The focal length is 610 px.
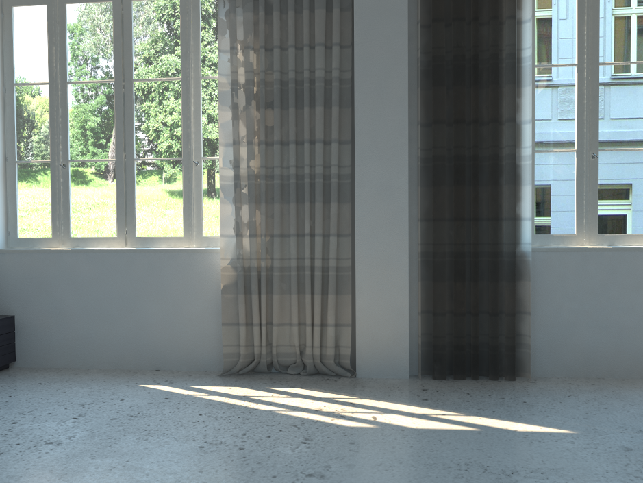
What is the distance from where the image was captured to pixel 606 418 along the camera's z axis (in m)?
3.31

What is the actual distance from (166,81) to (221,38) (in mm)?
565

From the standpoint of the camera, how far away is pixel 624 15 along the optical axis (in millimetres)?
4242

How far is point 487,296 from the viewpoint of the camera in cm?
427

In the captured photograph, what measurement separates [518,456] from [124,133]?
362cm

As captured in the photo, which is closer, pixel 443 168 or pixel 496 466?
pixel 496 466

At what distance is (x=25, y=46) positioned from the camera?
4.80 m

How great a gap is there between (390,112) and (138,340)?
99.5 inches

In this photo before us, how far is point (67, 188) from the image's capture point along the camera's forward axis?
15.7ft

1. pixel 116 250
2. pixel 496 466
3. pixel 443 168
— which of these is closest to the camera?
pixel 496 466

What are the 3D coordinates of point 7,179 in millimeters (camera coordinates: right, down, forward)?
(-2485, -493, 4864)

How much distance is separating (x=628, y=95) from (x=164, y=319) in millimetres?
3736

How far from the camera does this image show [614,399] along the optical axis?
3.68m

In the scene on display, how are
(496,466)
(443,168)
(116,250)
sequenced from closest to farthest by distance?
(496,466)
(443,168)
(116,250)

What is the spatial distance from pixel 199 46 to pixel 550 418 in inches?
139

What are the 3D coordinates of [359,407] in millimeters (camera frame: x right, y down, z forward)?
(228, 983, 3586)

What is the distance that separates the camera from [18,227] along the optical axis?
15.9 feet

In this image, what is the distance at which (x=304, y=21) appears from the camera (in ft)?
14.2

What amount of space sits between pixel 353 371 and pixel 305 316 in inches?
20.7

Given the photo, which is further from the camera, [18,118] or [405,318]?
[18,118]

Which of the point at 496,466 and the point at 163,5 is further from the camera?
the point at 163,5

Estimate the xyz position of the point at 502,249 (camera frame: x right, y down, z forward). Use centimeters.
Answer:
(128, 5, 427)

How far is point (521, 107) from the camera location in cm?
423
